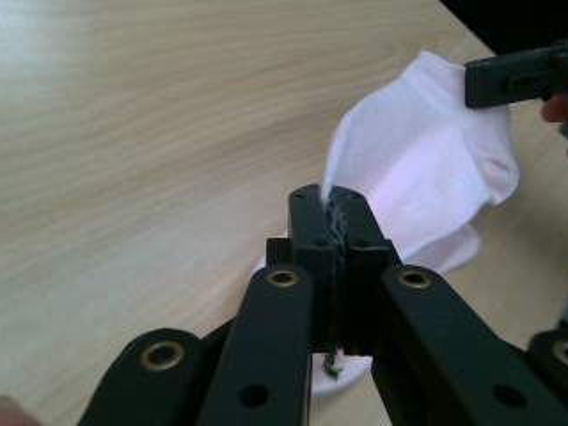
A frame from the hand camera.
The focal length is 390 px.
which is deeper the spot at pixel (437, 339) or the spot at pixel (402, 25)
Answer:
the spot at pixel (402, 25)
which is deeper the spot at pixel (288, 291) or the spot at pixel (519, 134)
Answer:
the spot at pixel (519, 134)
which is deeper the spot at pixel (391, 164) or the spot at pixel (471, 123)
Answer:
the spot at pixel (471, 123)
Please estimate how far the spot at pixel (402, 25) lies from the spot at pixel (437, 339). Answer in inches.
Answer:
around 16.9 in
